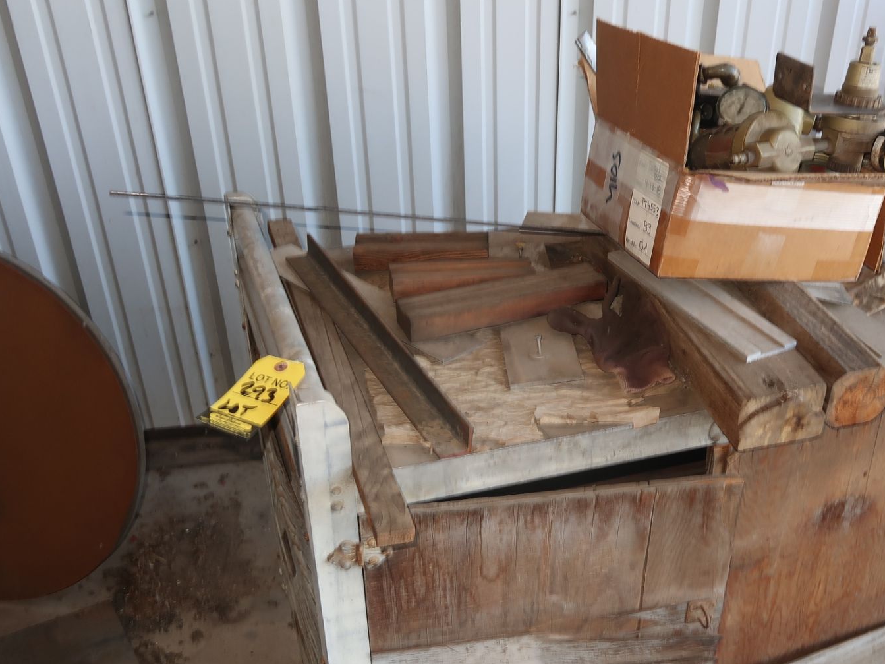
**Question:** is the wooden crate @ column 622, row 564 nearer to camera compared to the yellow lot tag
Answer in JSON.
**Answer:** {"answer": false}

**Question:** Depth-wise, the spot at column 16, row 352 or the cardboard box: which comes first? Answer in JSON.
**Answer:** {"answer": "cardboard box"}

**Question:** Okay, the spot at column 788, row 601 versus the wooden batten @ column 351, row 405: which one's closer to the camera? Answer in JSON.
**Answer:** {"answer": "wooden batten @ column 351, row 405"}

